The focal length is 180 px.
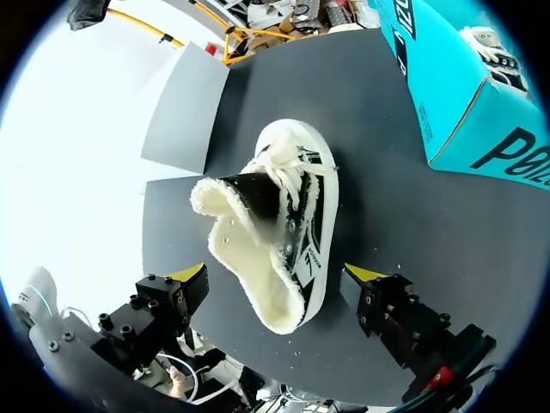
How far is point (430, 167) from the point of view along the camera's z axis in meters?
0.15

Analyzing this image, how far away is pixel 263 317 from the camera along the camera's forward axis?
0.19m

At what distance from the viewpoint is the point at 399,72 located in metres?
0.17

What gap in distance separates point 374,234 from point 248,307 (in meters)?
0.22

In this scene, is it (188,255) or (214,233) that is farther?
(188,255)

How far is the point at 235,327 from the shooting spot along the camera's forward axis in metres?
0.27

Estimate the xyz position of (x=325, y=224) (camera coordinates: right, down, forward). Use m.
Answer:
(0.050, 0.021, 0.183)

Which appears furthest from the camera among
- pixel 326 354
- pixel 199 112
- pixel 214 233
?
pixel 199 112

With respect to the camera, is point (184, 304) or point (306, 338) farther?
point (306, 338)

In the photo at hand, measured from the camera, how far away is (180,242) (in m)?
0.38

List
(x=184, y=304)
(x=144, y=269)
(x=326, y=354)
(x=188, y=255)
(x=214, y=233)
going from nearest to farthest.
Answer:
(x=184, y=304) < (x=214, y=233) < (x=326, y=354) < (x=188, y=255) < (x=144, y=269)

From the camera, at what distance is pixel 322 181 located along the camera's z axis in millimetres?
181

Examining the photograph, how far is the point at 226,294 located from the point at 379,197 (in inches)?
11.26

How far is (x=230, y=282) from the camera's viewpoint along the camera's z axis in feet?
0.93

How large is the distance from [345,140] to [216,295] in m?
0.34

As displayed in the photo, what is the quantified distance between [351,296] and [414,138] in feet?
0.64

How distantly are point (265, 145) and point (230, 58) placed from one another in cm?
192.1

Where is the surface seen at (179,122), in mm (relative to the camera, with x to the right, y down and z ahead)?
(-183, -154, 280)

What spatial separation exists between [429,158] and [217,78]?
0.44 metres

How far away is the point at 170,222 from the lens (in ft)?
1.34

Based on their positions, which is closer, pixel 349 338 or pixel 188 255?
pixel 349 338

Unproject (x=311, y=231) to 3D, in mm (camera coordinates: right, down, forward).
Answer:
(34, 25, 173)

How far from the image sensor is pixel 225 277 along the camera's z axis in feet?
0.95
